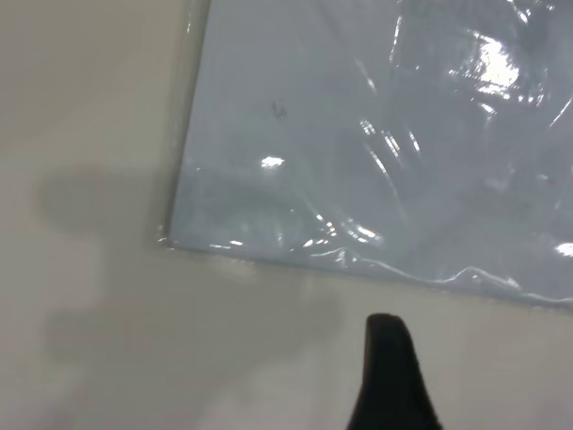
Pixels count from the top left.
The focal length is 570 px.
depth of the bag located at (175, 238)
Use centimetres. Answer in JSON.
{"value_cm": 30.9}
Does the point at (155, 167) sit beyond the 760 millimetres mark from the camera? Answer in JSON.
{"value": false}
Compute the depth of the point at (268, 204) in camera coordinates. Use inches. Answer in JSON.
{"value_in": 12.6}
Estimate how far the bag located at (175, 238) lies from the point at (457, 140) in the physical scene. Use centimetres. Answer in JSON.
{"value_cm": 17.5}
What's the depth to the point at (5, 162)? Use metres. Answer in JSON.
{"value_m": 0.293}
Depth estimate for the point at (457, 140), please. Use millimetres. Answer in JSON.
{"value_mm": 344}
